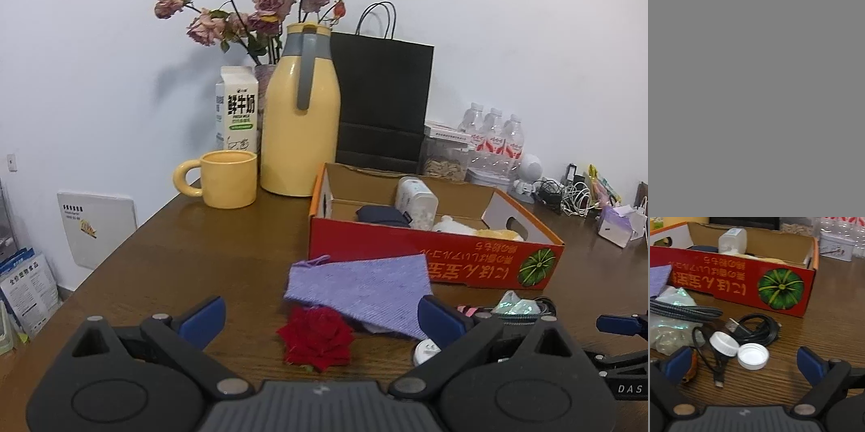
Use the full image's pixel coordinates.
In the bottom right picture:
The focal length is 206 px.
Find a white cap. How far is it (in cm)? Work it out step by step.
Location: (753, 356)
Endpoints: (737, 356), (769, 356)
Span in pixels = 769 - 737 = 32 px
Physical span ≈ 3.1 cm
Distance = focal length · physical span / span in pixels = 206 · 3.1 / 32 = 20.0 cm
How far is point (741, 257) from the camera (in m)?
0.25
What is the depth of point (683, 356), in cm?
11.6
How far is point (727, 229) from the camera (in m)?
0.47
